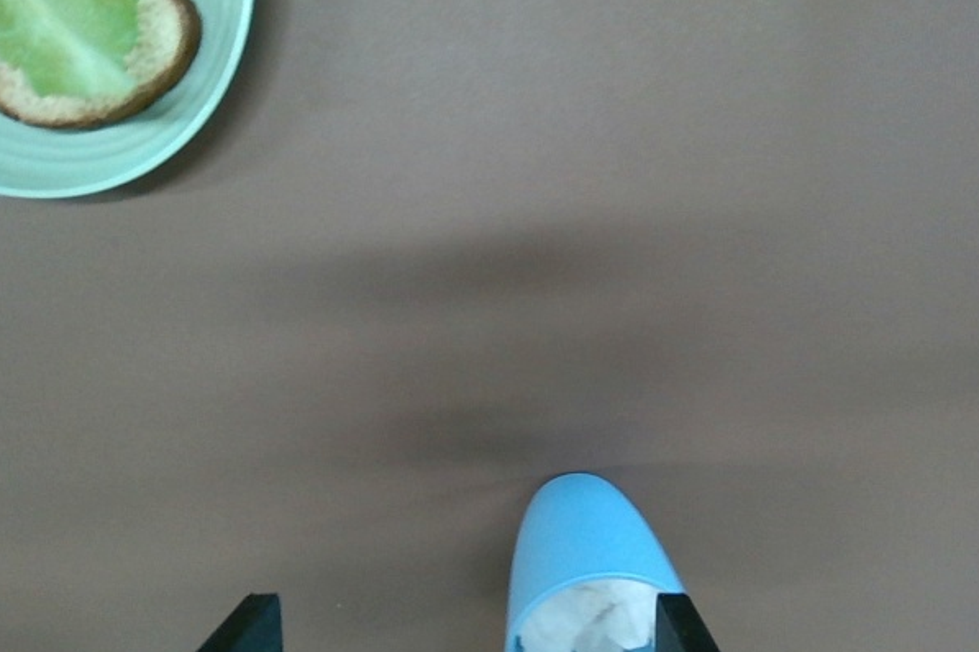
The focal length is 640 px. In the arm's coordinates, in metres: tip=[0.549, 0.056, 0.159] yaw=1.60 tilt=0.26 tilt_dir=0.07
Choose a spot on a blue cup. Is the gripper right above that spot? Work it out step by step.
Blue cup: pixel (582, 533)
Where the gripper would land: (485, 377)
Error right in the picture: about 0.043 m
Error up in the picture: about -0.047 m
Picture right, in the arm's axes = (cos(yaw), sin(yaw)) = (cos(1.60), sin(1.60)) = (-0.029, 1.000)
Picture up, in the arm's axes = (-sin(yaw), cos(yaw)) = (-1.000, -0.029)
Move = error right * picture right + error up * picture up = 0.043 * (-0.029, 1.000) + (-0.047) * (-1.000, -0.029) = (0.046, 0.044) m
New position = tip + move = (0.549, 0.056) + (0.046, 0.044) = (0.595, 0.100) m
Distance to move = sqrt(0.046^2 + 0.044^2) = 0.064 m
Lined up (within 0.02 m)? 0.064 >= 0.02, so no
